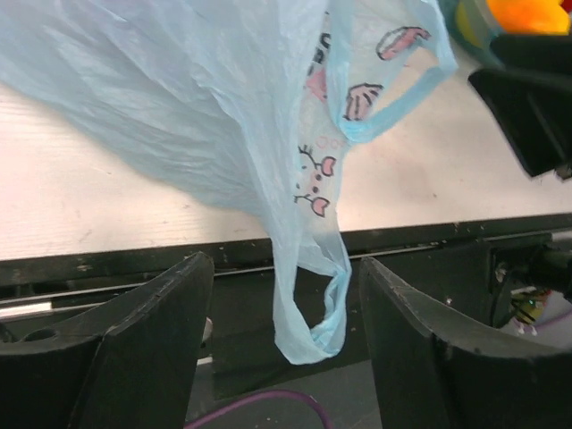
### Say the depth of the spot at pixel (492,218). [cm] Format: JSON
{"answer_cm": 54.7}

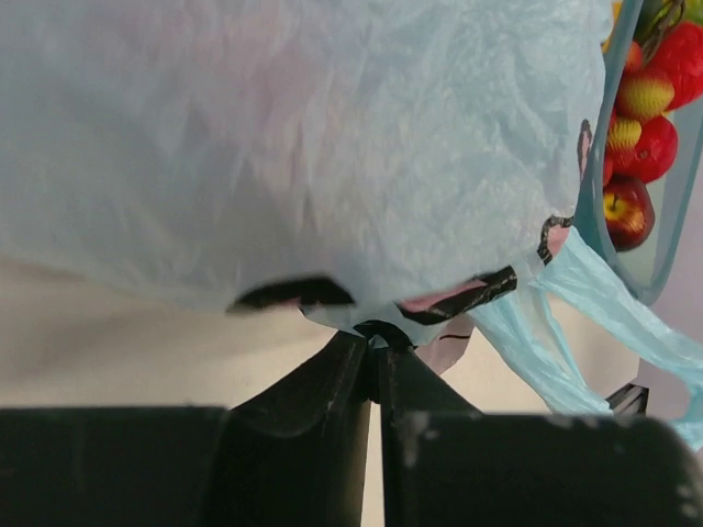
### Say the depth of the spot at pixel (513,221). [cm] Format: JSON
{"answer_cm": 12.4}

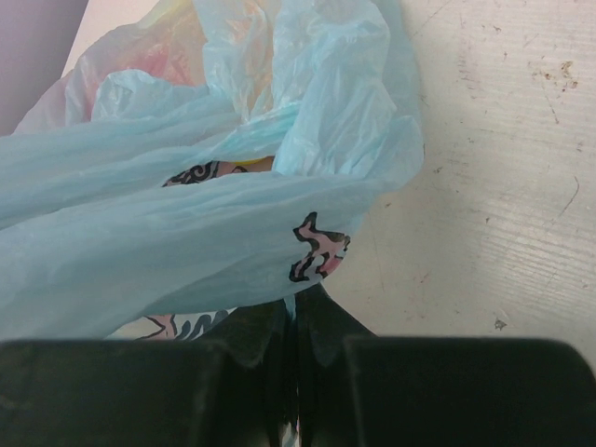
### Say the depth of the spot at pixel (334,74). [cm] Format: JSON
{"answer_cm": 15.3}

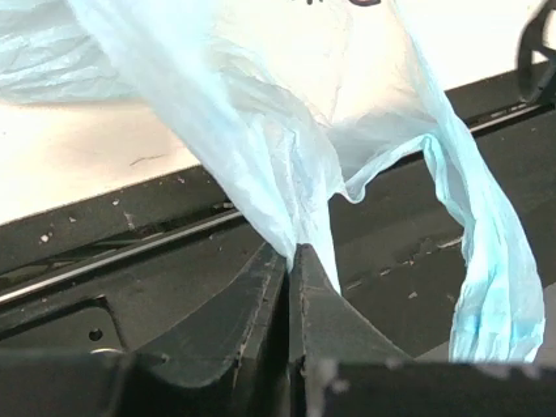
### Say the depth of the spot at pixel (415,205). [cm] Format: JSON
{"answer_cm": 34.9}

